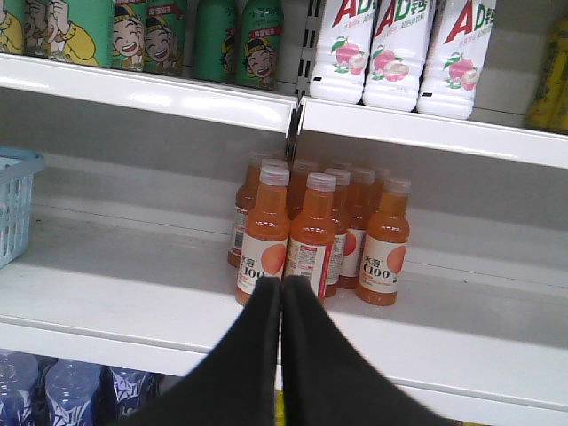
please estimate depth for the spot at pixel (x=311, y=412)
Use centimetres. Digits only.
Answer: 6.1
Report the depth value at the spot at pixel (x=194, y=189). Use centimetres. Digits only.
Answer: 82.6
Report the depth value at the spot at pixel (x=186, y=247). Use centimetres. Digits only.
Answer: 79.3
How much deeper does the spot at pixel (x=51, y=349) sit in the image than the spot at pixel (x=243, y=367) in centimetres? Digits only.
Answer: 43.8
